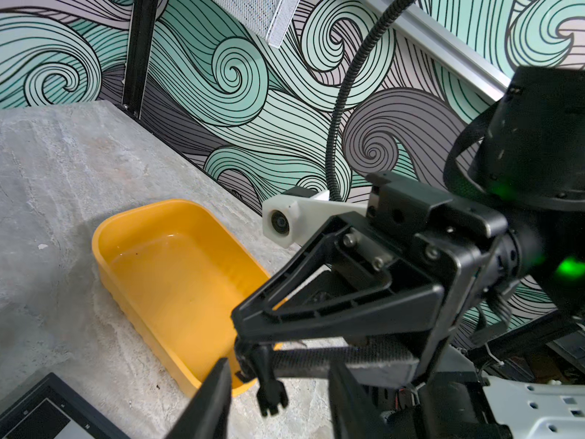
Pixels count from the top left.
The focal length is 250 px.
Which is farther from the spot the photo was taken from, point (135, 401) or the yellow tray located at (130, 224)?
The yellow tray located at (130, 224) is deeper.
How far away from the viewer does point (120, 250) sit in centimeters?
Somewhere near 32 cm.
Which of point (358, 246) or point (23, 37) is the shorter distance from the camera?
The nearer one is point (358, 246).
